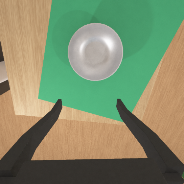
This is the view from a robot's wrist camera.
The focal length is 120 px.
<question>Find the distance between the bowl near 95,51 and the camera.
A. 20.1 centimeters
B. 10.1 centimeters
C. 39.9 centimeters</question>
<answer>C.</answer>
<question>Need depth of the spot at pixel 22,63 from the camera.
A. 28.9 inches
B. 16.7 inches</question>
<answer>B.</answer>
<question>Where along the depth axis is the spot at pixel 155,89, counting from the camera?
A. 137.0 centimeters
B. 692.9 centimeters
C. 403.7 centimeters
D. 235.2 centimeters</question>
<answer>A.</answer>
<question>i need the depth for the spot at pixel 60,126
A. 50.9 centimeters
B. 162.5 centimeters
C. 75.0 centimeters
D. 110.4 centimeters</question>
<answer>B.</answer>
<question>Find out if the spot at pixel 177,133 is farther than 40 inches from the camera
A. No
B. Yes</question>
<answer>B.</answer>
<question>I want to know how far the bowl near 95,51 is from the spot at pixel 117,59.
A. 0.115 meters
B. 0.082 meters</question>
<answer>B.</answer>
